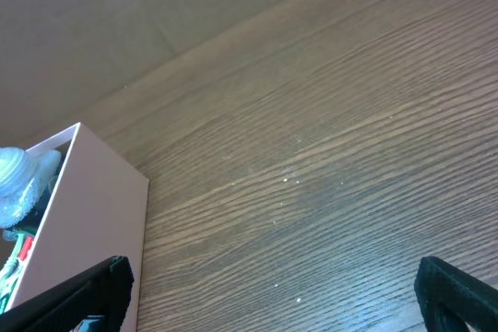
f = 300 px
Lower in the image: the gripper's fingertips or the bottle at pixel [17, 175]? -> The gripper's fingertips are lower in the image.
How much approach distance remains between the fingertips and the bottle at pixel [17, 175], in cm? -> Around 14.6cm to go.
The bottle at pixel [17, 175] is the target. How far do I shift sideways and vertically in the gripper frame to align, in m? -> Go 0.210m left and 0.039m down.
